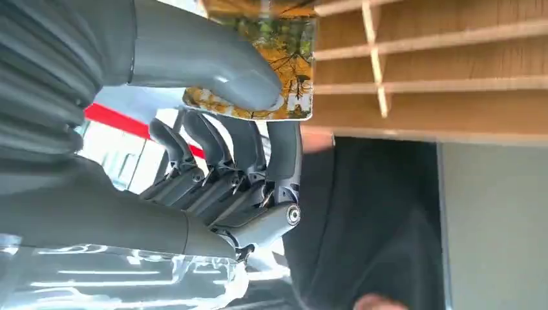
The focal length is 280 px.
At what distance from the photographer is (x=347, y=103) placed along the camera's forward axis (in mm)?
196

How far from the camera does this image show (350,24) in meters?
0.155

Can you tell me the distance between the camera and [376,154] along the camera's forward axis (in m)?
0.605

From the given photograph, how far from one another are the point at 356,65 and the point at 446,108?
0.192 feet

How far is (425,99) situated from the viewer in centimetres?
17.1

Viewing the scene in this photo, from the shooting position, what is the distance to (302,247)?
0.575 m

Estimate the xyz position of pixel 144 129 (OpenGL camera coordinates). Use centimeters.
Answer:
(-39.5, 8.3, -84.6)

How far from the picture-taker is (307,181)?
0.606m

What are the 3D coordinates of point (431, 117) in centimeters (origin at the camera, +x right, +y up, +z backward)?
(9.3, 2.3, -16.5)

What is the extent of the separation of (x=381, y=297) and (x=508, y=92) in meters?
0.469

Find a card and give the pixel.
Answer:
[284, 64]

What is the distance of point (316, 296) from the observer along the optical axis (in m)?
0.540

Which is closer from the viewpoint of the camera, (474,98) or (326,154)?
(474,98)

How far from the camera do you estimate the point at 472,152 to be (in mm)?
199

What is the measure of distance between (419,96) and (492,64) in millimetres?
43
